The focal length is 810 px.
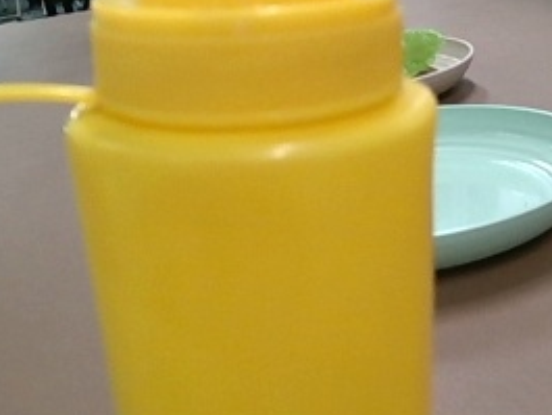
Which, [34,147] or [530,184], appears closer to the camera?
[530,184]

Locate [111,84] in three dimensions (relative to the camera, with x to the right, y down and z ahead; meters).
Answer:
(-0.018, -0.014, 0.092)

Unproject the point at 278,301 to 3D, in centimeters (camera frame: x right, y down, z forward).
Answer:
(0.0, 1.1, 9.1)

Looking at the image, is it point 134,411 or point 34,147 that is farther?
point 34,147

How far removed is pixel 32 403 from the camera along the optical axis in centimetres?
30.8

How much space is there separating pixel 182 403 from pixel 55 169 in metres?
0.529

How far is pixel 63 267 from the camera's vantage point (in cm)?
42.5

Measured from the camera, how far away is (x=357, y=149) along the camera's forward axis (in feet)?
0.289

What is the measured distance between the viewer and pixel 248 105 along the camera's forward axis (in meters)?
0.087

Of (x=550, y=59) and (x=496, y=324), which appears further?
(x=550, y=59)

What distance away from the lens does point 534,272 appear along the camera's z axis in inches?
12.92

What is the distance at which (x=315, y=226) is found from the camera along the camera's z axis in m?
0.088

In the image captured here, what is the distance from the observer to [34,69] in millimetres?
1055

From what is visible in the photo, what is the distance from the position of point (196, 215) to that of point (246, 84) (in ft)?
0.049

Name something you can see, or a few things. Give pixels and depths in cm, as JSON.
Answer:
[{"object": "upright yellow squeeze bottle", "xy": [255, 336], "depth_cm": 9.3}, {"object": "mint-green plate", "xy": [515, 172], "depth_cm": 41.7}]

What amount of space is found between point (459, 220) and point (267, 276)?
297 mm

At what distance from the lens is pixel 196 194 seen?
0.286 feet
